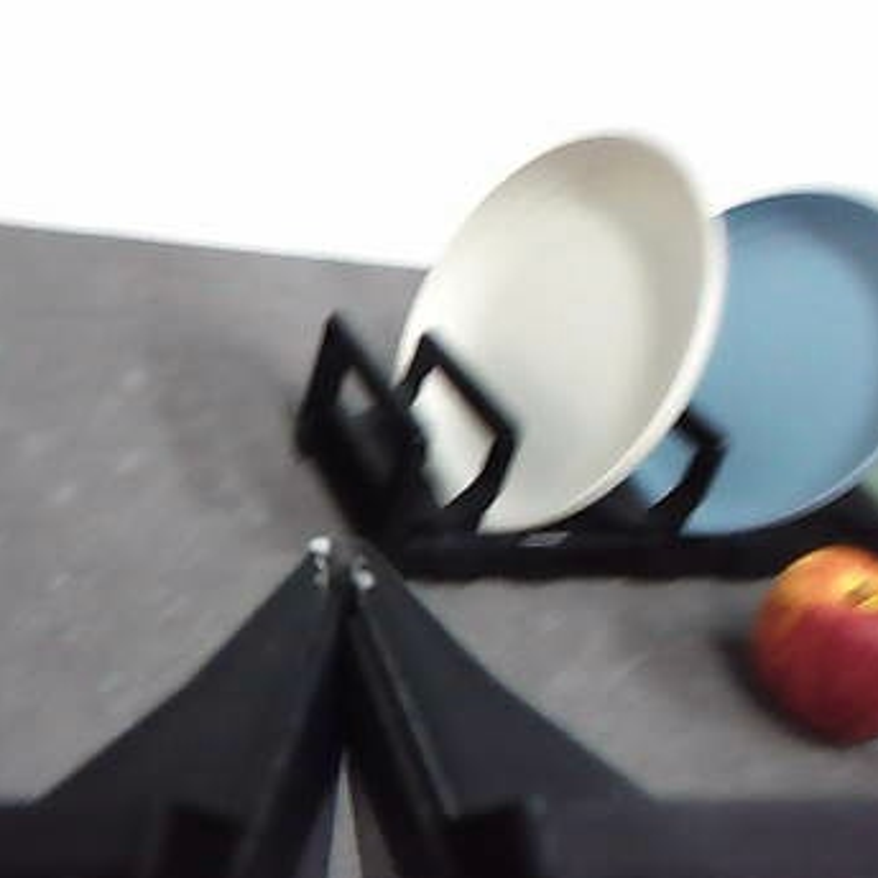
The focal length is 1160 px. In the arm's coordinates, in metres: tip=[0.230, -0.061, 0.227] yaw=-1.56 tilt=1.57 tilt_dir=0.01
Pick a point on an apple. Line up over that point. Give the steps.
Apple: at (851, 631)
Where the gripper would land: below the image
Error right in the image ≈ 0.246 m
Error up in the image ≈ 0.287 m
Image right, in the arm's axes = (cos(yaw), sin(yaw)) = (cos(-1.56), sin(-1.56)) = (0.011, -1.000)
Image up, in the arm's axes = (-sin(yaw), cos(yaw)) = (1.000, 0.011)
Move = error right × image right + error up × image up = 0.246 × (0.011, -1.000) + 0.287 × (1.000, 0.011) = (0.290, -0.243) m
New position = tip + move = (0.230, -0.061) + (0.290, -0.243) = (0.520, -0.304) m
Length of the move = √(0.290² + (-0.243)²) = 0.378 m
Already lined up (within 0.02 m)? 0.378 ≥ 0.02, so no
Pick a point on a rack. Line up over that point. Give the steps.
Rack: at (368, 453)
Where the gripper would land: below the image
Error right in the image ≈ 0.049 m
Error up in the image ≈ 0.372 m
Image right, in the arm's axes = (cos(yaw), sin(yaw)) = (cos(-1.56), sin(-1.56)) = (0.011, -1.000)
Image up, in the arm's axes = (-sin(yaw), cos(yaw)) = (1.000, 0.011)
Move = error right × image right + error up × image up = 0.049 × (0.011, -1.000) + 0.372 × (1.000, 0.011) = (0.373, -0.045) m
New position = tip + move = (0.230, -0.061) + (0.373, -0.045) = (0.603, -0.106) m
Length of the move = √(0.373² + (-0.045)²) = 0.376 m
Already lined up (within 0.02 m)? 0.376 ≥ 0.02, so no
